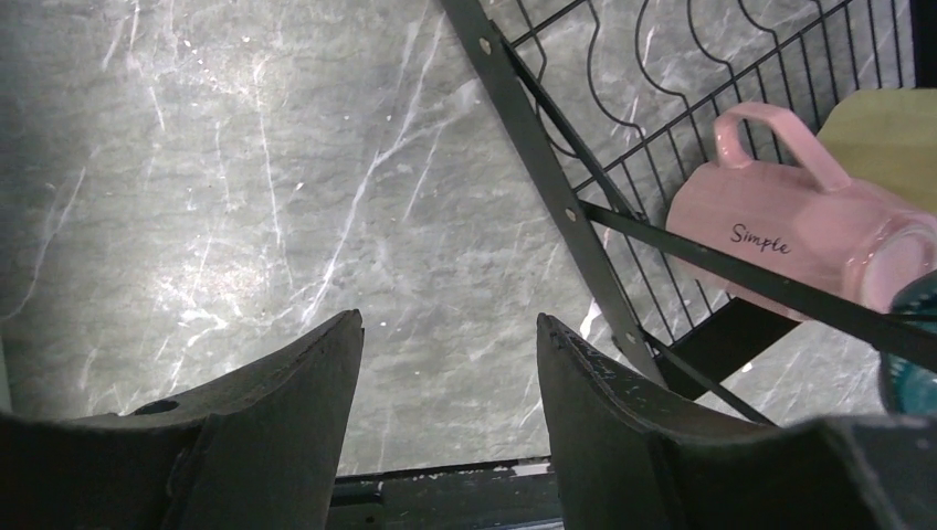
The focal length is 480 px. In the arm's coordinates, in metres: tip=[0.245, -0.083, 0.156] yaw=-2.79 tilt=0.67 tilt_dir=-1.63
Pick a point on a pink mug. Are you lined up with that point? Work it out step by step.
Pink mug: at (811, 223)
Spot straight below the gripper: (382, 230)
Gap right in the image ~ 0.196 m
Gap up in the image ~ 0.017 m
Image right, in the arm's axes = (cos(yaw), sin(yaw)) = (cos(-2.79), sin(-2.79)) = (-0.939, -0.344)
Image up, in the arm's axes = (-sin(yaw), cos(yaw)) = (0.344, -0.939)
Move = gap right * image right + gap up * image up = 0.196 * (-0.939, -0.344) + 0.017 * (0.344, -0.939) = (-0.178, -0.083) m
Goal = tip + move = (0.245, -0.083) + (-0.178, -0.083) = (0.067, -0.166) m
Length of the move = sqrt((-0.178)**2 + (-0.083)**2) = 0.196 m
Lined up (within 0.02 m)? 0.196 >= 0.02, so no
